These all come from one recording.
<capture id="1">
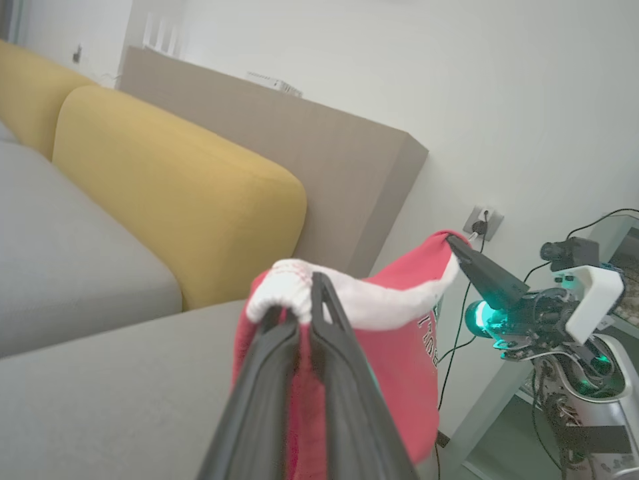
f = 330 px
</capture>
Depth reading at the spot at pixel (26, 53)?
around 172.3 centimeters
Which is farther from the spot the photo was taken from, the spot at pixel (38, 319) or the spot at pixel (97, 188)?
the spot at pixel (97, 188)
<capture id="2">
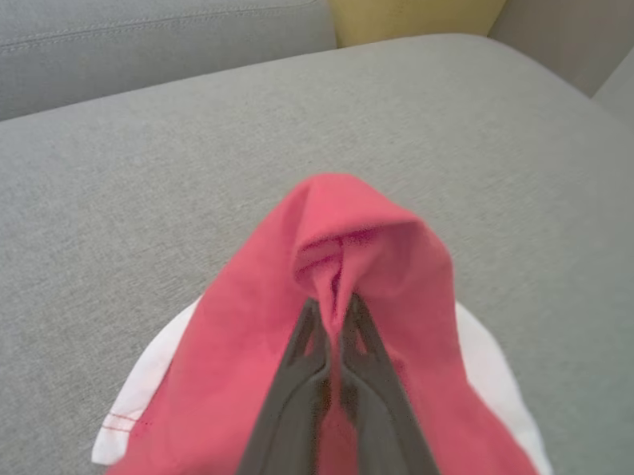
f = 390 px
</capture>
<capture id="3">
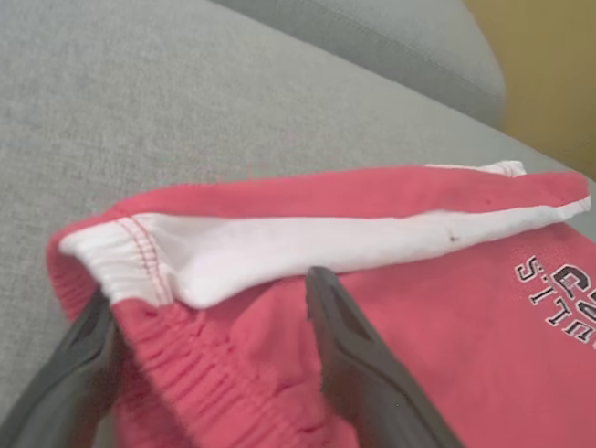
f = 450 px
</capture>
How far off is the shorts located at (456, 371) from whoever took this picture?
around 16.5 centimeters
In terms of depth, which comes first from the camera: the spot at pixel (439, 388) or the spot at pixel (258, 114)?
the spot at pixel (439, 388)
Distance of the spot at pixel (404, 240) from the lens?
around 17.1 centimeters
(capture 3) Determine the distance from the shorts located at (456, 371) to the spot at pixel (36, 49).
around 19.7 centimeters
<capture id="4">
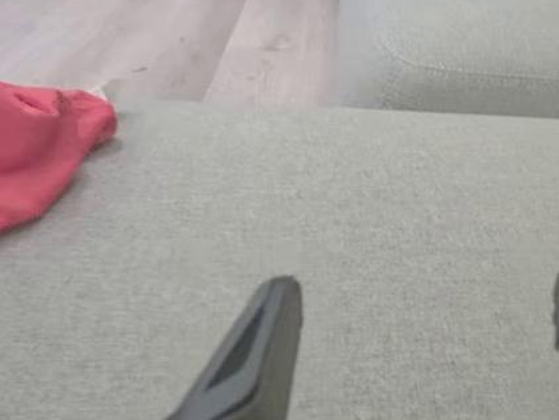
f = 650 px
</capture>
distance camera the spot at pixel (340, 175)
around 35.5 centimeters
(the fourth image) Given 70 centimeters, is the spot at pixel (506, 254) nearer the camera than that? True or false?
true
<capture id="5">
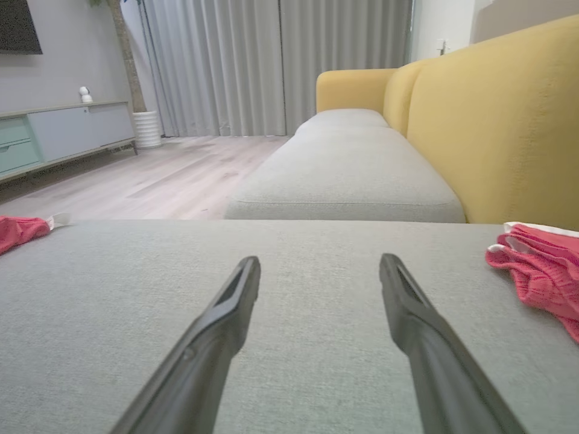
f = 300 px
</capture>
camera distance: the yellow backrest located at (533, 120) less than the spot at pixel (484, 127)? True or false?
true
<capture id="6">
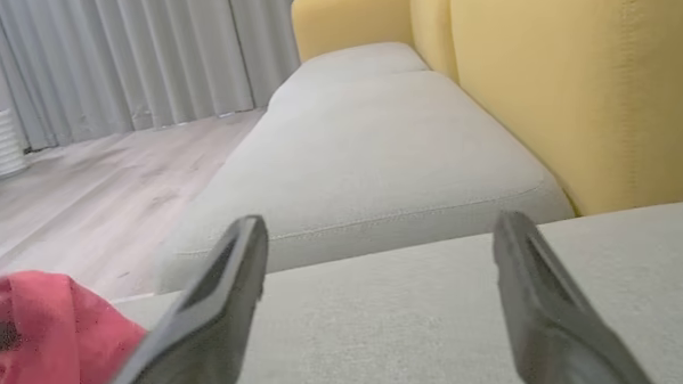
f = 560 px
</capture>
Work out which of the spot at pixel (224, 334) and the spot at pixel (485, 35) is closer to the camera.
the spot at pixel (224, 334)
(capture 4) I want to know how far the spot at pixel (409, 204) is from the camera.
around 32.5 centimeters
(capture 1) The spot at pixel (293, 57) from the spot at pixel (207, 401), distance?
around 139.7 centimeters
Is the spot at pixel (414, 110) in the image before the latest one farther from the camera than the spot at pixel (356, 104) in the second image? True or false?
true
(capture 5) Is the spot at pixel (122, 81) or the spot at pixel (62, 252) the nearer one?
the spot at pixel (62, 252)
